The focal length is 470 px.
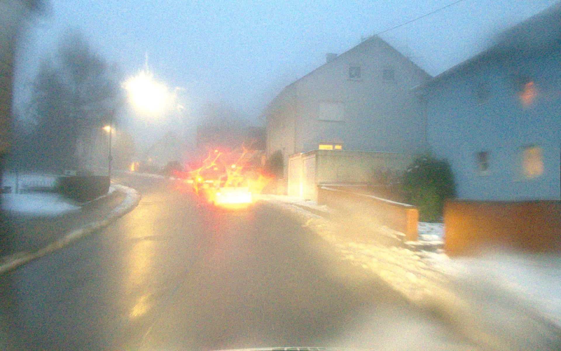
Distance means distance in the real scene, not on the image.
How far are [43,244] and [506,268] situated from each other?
27.9ft

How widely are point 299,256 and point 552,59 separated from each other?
11.8 m

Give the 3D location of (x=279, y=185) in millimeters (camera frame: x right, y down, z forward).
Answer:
(-324, 714, 28785)

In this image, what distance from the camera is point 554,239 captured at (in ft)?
28.4

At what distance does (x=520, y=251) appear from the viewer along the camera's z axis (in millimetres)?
8579

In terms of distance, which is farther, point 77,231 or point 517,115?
point 517,115

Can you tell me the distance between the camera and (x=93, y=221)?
14304 mm

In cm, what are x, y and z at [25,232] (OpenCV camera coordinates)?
(-587, 130, 1068)

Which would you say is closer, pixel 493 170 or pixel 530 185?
pixel 530 185

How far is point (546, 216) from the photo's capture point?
8666mm

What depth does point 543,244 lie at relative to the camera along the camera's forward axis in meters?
8.64

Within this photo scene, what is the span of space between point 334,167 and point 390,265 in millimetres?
15968

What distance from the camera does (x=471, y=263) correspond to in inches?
321

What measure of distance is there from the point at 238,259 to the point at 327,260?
5.18 ft

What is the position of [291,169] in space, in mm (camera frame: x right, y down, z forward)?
(407, -201, 28487)

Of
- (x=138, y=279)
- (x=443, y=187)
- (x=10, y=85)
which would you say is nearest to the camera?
(x=138, y=279)

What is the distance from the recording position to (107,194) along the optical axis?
2731 centimetres

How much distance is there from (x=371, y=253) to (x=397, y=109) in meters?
25.4

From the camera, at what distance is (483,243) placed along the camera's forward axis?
27.8 feet

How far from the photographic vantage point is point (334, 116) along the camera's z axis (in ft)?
105

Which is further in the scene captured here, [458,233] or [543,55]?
[543,55]

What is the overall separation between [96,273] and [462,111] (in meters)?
17.9

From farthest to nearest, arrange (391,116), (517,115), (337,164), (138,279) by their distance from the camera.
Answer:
1. (391,116)
2. (337,164)
3. (517,115)
4. (138,279)
